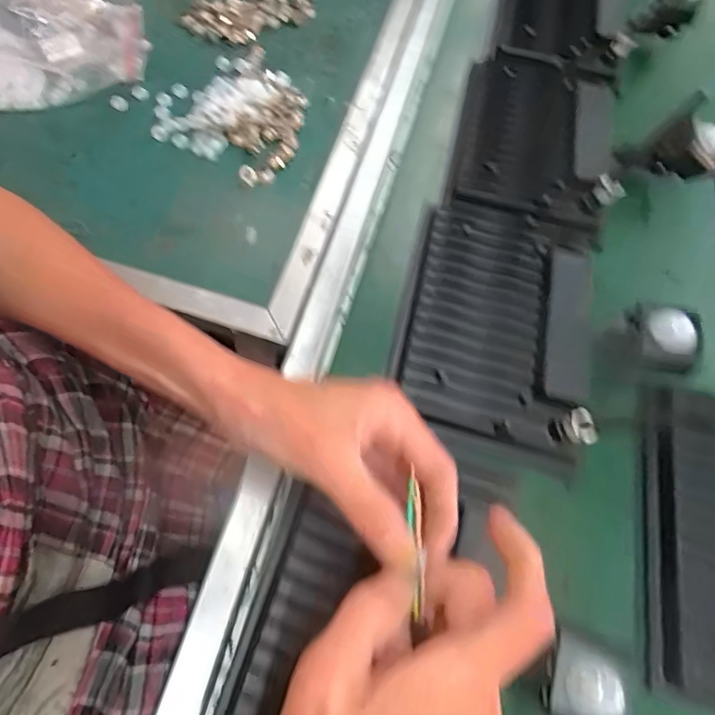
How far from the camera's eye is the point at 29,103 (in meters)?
0.407

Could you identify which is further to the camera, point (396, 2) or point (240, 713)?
point (396, 2)

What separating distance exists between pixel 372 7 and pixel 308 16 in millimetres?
69

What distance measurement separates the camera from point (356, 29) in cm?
50.3

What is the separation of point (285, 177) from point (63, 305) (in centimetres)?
20.6

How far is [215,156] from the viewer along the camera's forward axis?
0.419 m

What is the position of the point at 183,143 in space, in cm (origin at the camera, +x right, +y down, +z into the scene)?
(-14.6, -18.0, 42.1)

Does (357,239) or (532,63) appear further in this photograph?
(532,63)

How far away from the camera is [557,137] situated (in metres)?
0.443

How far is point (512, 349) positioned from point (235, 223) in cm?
21.8

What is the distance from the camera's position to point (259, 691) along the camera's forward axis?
0.954 ft

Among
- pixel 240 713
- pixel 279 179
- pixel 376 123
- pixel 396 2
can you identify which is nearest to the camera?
pixel 240 713

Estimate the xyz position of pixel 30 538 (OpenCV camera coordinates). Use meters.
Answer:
(-0.197, 0.106, 0.324)

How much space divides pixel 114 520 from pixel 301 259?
23.1 cm

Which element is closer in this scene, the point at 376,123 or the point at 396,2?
the point at 376,123

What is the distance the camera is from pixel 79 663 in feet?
1.176

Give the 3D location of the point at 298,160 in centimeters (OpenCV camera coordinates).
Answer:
(-4.9, -16.5, 42.7)

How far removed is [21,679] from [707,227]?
57.2 centimetres

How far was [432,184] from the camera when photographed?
0.442 m

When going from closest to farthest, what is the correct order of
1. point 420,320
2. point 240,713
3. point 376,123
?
1. point 240,713
2. point 420,320
3. point 376,123

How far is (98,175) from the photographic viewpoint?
39.8 centimetres

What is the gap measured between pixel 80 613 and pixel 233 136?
358mm

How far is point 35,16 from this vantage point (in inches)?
16.65
